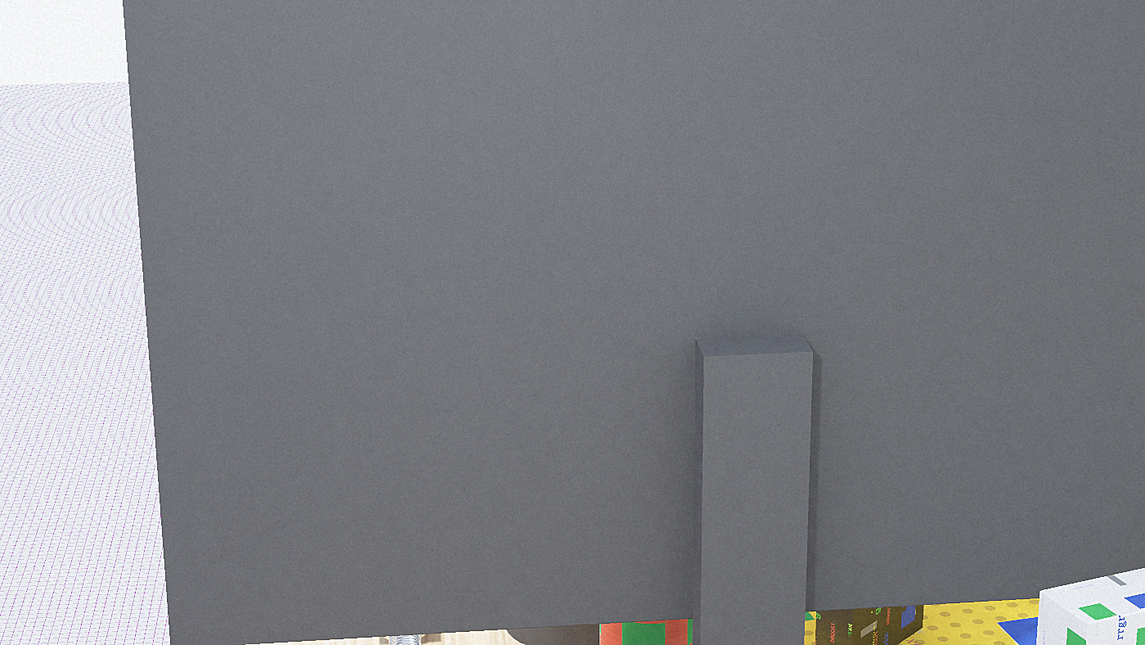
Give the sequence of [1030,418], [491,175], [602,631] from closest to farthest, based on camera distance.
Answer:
[491,175]
[1030,418]
[602,631]

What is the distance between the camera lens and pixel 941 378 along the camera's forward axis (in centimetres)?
117.0

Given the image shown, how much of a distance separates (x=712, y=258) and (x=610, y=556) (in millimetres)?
169

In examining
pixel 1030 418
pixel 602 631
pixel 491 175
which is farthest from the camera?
pixel 602 631

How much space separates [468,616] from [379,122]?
0.27 metres

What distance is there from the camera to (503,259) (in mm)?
1122

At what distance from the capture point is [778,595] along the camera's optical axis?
1171 mm

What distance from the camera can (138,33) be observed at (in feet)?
3.50

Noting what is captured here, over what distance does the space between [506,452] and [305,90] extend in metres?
0.21

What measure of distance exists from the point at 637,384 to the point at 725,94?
15.5 cm

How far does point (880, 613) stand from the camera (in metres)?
1.41

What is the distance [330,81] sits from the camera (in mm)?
1083

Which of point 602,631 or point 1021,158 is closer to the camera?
point 1021,158

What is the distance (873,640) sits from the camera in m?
1.41

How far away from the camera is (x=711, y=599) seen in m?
1.17

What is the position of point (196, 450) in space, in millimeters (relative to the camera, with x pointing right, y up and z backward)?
(-189, -64, -1137)

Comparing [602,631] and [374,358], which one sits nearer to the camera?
[374,358]

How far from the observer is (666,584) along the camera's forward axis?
3.910ft

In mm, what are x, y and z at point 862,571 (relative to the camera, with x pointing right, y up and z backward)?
(154, -132, -1202)

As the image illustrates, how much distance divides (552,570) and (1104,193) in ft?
1.12

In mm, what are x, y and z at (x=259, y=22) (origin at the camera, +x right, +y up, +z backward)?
(-148, 142, -1070)

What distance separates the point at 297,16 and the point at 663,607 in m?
0.37

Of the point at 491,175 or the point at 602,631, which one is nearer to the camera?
the point at 491,175
